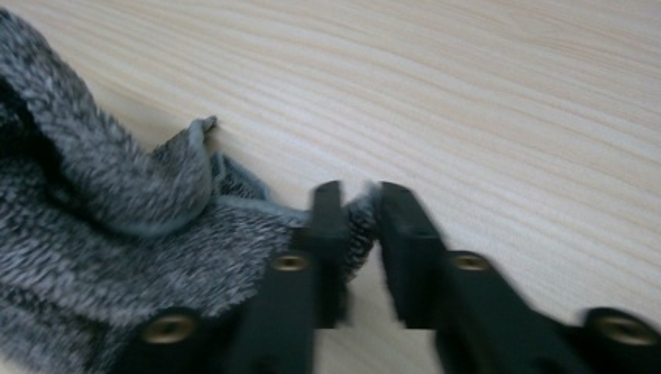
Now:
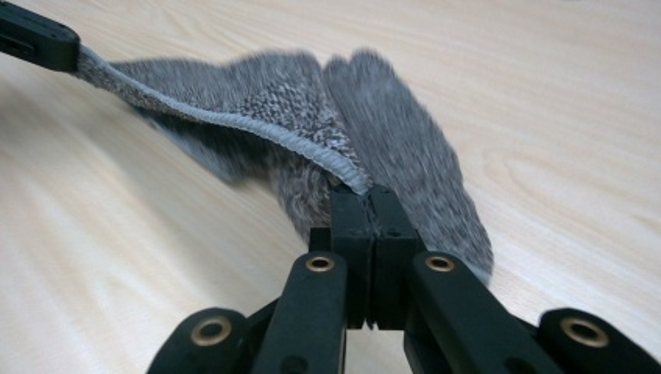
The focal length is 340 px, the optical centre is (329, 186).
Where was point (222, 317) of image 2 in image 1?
on the gripper
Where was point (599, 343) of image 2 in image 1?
on the gripper
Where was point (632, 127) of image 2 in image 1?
[635, 207]
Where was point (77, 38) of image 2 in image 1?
moved
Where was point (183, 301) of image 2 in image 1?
out of view
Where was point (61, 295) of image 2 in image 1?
out of view
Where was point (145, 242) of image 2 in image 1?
out of view
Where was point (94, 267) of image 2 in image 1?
out of view
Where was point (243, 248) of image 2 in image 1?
out of view
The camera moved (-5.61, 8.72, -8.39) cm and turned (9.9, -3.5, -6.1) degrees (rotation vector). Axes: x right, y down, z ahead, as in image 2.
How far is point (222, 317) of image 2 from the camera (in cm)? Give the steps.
Match in image 1: it moves with the camera, so can't triangulate
Estimated depth ≈ 5.9 cm
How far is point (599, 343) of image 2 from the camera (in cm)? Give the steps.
Match in image 1: it moves with the camera, so can't triangulate
Estimated depth ≈ 5.4 cm
